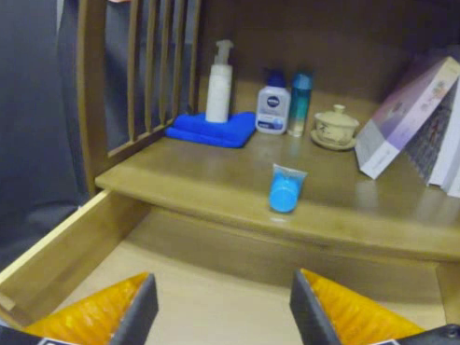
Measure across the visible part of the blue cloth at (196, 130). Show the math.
Physical size ≈ 16.1 cm
Opposite edges: (166, 130), (254, 130)
Apparent size = 254 - 166 = 88 px
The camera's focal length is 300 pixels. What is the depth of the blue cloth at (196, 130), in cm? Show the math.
Depth = focal length · physical size / apparent size = 300 · 16.1 / 88 = 54.9 cm
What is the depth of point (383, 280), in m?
0.36
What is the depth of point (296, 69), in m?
0.56
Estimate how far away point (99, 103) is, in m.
0.34
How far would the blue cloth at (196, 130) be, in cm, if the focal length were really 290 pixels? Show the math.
Depth = focal length · physical size / apparent size = 290 · 16.1 / 88 = 53.1 cm
